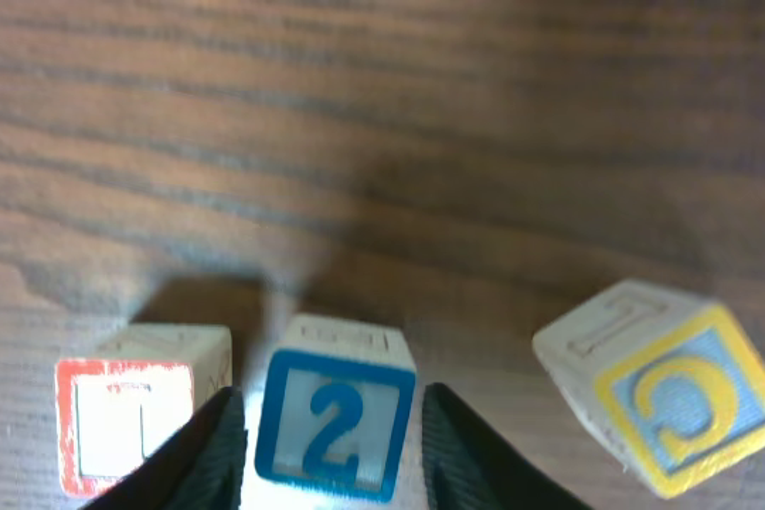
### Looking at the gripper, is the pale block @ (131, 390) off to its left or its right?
That's left.

